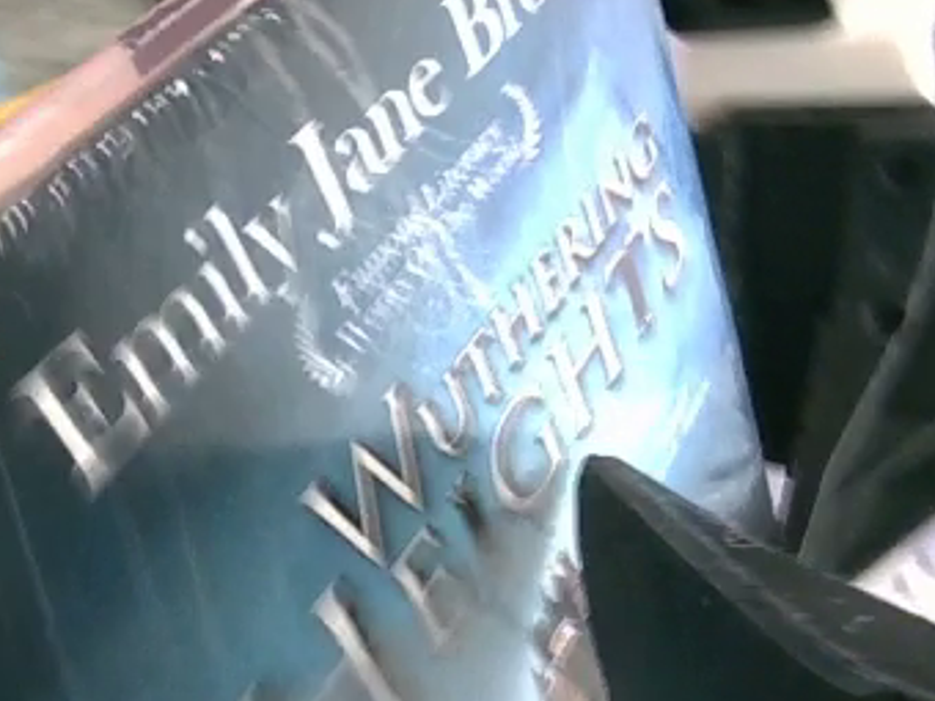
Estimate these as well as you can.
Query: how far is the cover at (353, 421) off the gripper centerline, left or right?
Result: 1.0 cm to the right
